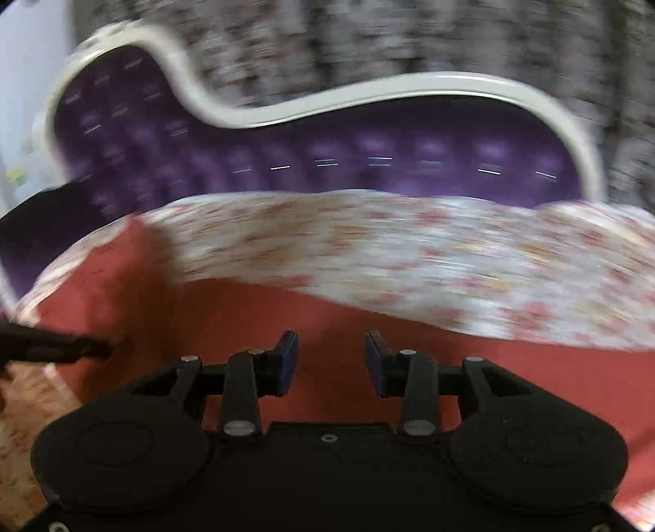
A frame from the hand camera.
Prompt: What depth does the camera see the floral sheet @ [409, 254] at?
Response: Roughly 356 millimetres

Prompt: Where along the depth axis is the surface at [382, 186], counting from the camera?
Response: Roughly 508 millimetres

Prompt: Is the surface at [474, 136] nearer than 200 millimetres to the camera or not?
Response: No

